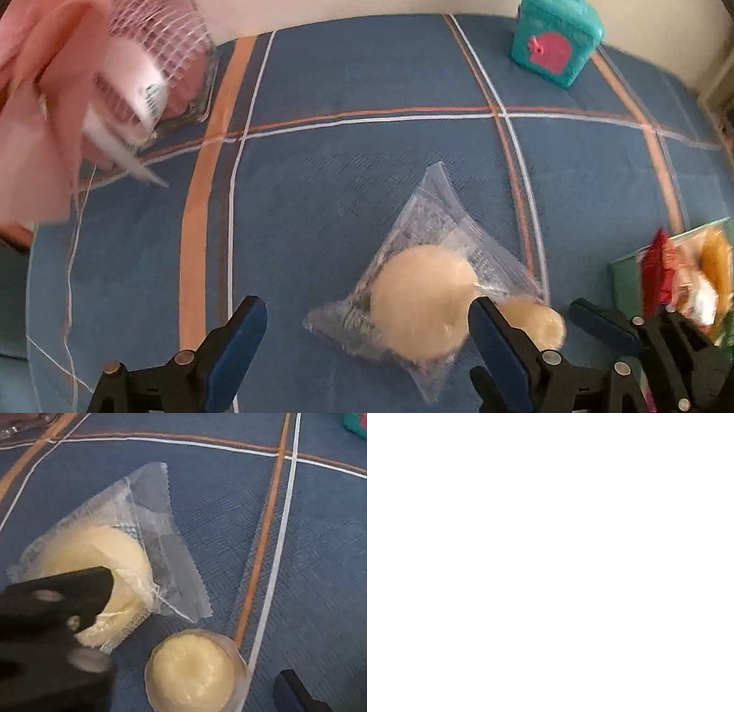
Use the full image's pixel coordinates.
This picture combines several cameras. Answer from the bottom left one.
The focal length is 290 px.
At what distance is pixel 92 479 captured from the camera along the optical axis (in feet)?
0.65

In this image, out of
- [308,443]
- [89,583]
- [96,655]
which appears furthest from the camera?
[308,443]

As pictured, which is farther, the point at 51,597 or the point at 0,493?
the point at 0,493

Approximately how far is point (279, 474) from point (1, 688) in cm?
18.7

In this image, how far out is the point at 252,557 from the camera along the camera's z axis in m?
0.15

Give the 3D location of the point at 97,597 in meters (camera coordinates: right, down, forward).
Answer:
(-0.027, 0.011, 0.087)

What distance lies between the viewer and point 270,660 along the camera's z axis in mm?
125

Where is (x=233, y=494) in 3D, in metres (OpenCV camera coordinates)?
(0.031, -0.042, 0.173)

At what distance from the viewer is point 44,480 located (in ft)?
0.68

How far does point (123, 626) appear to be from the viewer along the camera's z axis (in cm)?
12.6

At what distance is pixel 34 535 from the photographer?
0.594 ft

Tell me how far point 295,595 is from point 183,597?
58 millimetres

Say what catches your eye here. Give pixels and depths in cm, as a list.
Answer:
- small cup cake [195, 685]: 9.5 cm

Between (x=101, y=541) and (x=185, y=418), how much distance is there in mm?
157

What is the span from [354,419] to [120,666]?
26.1cm

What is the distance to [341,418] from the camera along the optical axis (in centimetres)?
21.6

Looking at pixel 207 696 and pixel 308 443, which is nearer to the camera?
pixel 207 696

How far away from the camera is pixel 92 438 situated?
22.8 cm
